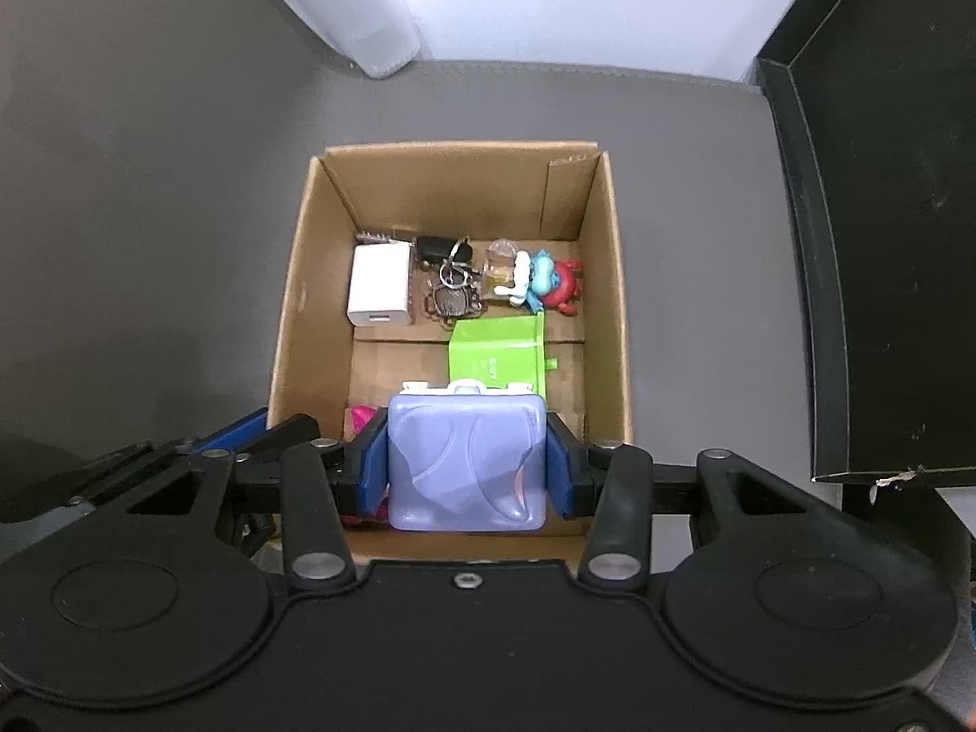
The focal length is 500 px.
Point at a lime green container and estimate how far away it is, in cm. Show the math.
Location: (498, 361)
Edge pixels: (447, 355), (545, 355)
Apparent span = 545 - 447 = 98 px
Physical span ~ 5.0 cm
Depth = focal length * physical span / apparent span = 500 * 5.0 / 98 = 25.5 cm
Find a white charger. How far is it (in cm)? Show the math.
Location: (380, 287)
Edge pixels: (378, 325), (384, 242)
Apparent span = sqrt((384 - 378)**2 + (325 - 242)**2) = 83 px
Physical span ~ 5.1 cm
Depth = focal length * physical span / apparent span = 500 * 5.1 / 83 = 30.7 cm
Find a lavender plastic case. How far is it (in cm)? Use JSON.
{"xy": [468, 449], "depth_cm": 11.8}
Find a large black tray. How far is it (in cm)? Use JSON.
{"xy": [893, 193], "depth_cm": 22.0}
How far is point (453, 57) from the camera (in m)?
0.382
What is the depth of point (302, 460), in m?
0.087
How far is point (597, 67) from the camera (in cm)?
35.0
